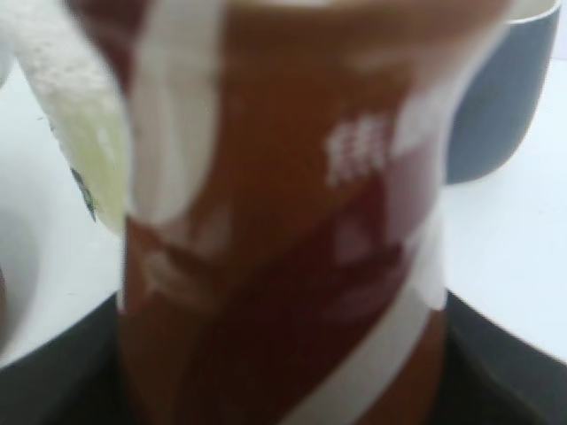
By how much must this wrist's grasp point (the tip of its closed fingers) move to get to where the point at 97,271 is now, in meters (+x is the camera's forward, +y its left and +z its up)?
(0.063, 0.078, -0.006)

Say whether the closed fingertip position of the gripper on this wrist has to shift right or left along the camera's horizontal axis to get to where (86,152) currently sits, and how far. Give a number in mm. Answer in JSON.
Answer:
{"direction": "left", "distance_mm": 71}

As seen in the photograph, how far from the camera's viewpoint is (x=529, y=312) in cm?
16.9

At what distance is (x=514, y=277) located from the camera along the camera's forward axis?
18.0cm

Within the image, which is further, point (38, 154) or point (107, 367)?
point (38, 154)

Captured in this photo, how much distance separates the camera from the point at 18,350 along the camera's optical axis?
0.526 ft

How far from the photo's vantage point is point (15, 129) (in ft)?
0.85

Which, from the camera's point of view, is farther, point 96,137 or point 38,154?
point 38,154

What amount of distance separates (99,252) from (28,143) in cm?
10.1

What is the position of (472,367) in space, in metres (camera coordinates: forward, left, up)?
(0.070, -0.030, -0.027)

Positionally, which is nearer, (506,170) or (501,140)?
(501,140)

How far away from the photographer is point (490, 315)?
16.8 cm

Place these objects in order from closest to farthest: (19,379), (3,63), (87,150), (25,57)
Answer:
(19,379) → (25,57) → (87,150) → (3,63)

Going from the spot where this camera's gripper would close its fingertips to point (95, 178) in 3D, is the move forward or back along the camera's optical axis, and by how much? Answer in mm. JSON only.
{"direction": "forward", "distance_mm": 46}

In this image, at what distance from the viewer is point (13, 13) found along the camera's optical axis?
0.417 feet

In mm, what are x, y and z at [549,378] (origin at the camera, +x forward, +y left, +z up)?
(65, -39, -27)

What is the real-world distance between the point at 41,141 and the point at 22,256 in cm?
8.5

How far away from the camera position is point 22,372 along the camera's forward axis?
0.07m

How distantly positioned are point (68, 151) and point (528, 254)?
7.54 inches

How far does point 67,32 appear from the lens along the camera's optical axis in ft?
0.42

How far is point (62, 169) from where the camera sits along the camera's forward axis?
0.23 metres

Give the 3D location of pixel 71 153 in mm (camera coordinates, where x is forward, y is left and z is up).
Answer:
(163, 80, 16)

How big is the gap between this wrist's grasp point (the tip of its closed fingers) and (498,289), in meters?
0.10

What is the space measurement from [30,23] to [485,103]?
0.16m

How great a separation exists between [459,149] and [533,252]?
54 millimetres

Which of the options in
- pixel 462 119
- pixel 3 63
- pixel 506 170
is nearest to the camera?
pixel 462 119
